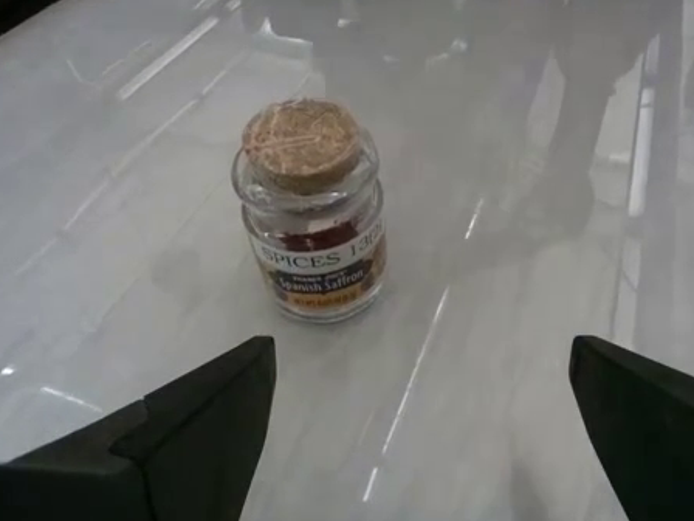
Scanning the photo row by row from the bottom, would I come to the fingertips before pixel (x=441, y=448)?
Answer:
Nope
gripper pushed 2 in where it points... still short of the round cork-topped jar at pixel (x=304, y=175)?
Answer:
Nope
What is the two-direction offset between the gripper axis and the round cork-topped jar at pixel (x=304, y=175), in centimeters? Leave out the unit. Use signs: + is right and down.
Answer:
(-2.8, -3.5)
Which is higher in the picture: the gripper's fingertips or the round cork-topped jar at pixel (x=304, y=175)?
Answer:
The round cork-topped jar at pixel (x=304, y=175)
